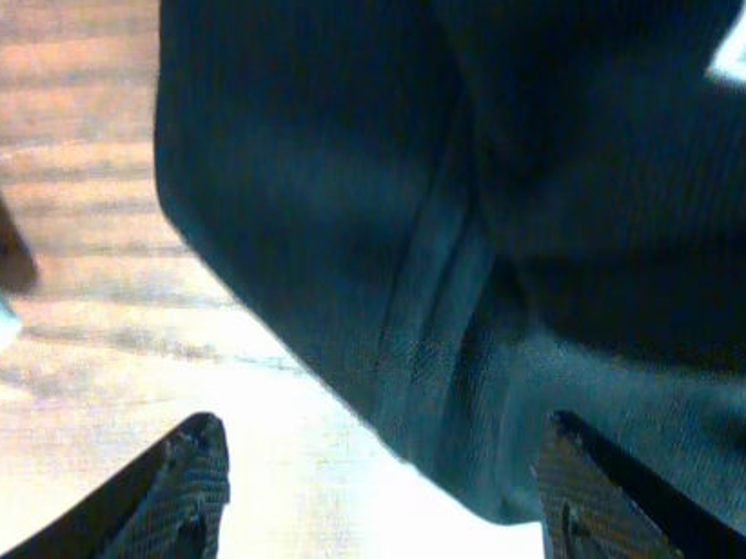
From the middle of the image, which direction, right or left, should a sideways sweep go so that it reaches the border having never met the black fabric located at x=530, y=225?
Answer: Left
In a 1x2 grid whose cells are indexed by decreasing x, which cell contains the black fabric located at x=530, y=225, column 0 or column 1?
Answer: Column 0
